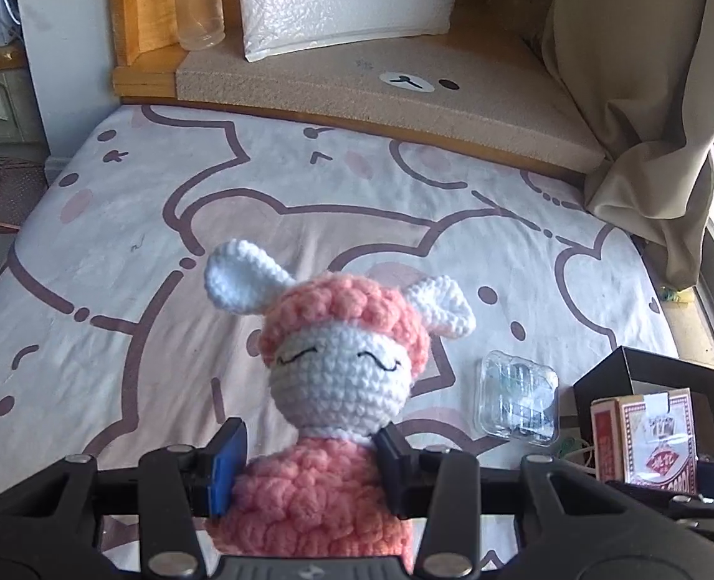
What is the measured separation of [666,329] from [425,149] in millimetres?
374

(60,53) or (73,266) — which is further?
(60,53)

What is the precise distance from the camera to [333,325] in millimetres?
130

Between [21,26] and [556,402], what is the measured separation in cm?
72.1

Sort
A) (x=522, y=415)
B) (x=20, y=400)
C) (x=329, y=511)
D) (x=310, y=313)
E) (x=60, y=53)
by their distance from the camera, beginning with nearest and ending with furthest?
1. (x=329, y=511)
2. (x=310, y=313)
3. (x=20, y=400)
4. (x=522, y=415)
5. (x=60, y=53)

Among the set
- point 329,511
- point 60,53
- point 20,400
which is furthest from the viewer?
point 60,53

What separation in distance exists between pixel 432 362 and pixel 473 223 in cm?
18.7

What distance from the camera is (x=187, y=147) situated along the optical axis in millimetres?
473

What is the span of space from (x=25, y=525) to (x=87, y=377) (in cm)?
27.7

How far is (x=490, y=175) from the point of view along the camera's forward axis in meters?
0.556

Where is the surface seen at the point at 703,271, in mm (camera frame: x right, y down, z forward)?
(515, -37, 548)

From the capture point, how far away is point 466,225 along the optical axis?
1.570 ft

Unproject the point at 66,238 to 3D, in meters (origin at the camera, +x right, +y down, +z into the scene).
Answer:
(-0.264, -0.051, 0.366)

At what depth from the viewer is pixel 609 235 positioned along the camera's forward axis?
0.550 m

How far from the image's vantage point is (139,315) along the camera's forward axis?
0.333 meters

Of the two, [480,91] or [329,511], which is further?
[480,91]

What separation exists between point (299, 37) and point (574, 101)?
42.8 cm

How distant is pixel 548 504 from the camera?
2.97 inches

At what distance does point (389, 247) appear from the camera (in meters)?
0.432

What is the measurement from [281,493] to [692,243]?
67.0 centimetres

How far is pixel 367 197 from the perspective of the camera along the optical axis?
474 millimetres

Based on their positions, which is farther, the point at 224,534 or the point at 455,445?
the point at 455,445

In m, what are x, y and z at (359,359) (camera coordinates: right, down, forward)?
(0.001, 0.019, 0.126)
